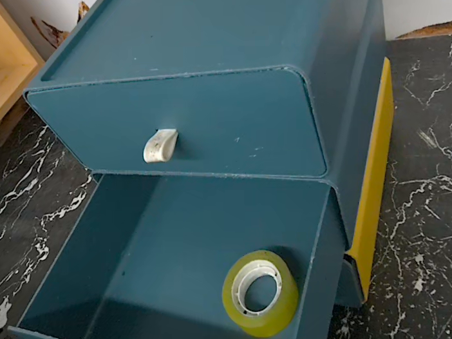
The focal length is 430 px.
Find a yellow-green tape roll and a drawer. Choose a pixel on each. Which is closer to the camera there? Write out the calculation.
Yellow-green tape roll: pixel (259, 265), depth ~ 29.4 cm
Drawer: pixel (125, 308), depth ~ 32.9 cm
Compare the depths: 29.4 < 32.9
Answer: yellow-green tape roll
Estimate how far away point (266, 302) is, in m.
0.29
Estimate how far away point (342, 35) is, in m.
0.25
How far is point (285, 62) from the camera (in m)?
0.20
